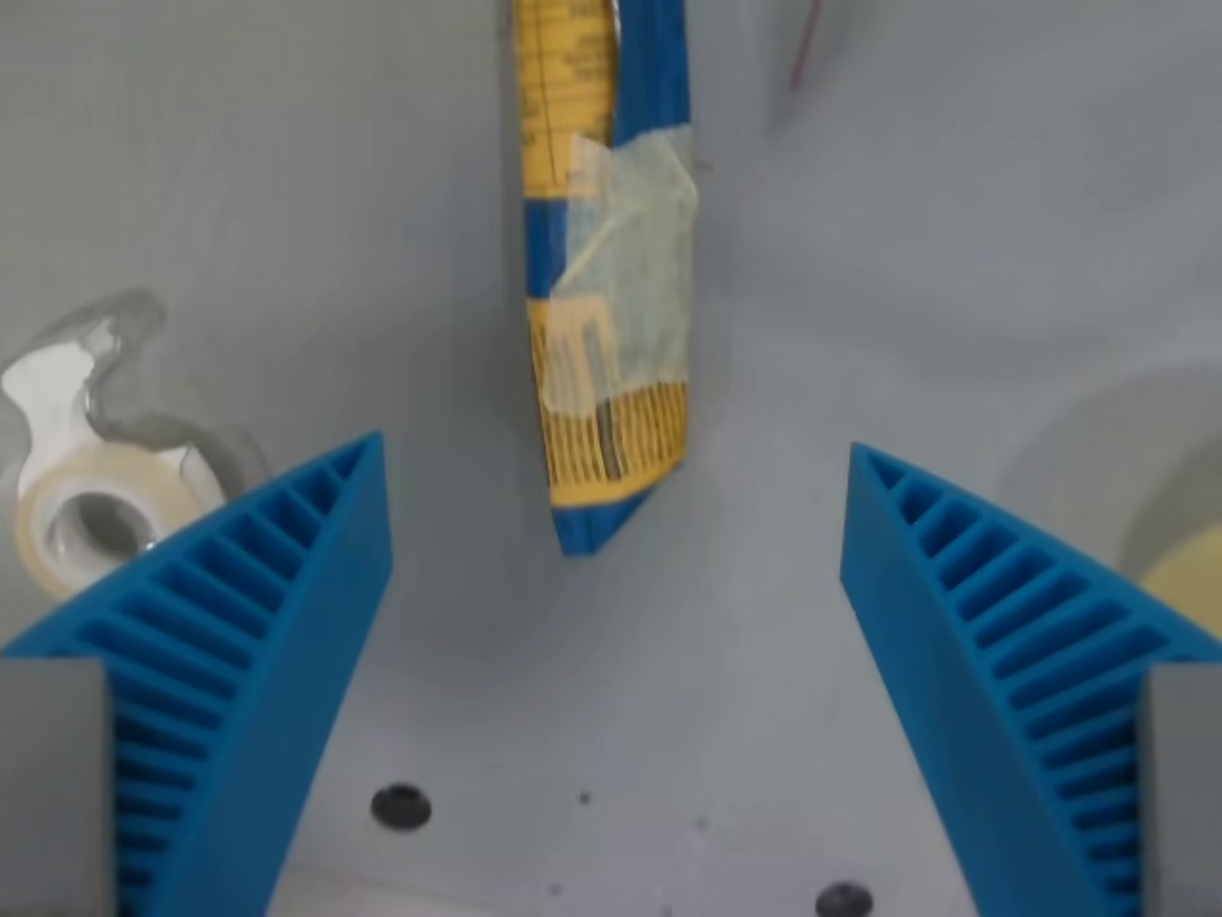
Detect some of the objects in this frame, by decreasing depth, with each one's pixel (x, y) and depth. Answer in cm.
1. yellow round object: [58, 554]; 30.1 cm
2. clear tape dispenser: [90, 499]; 30.1 cm

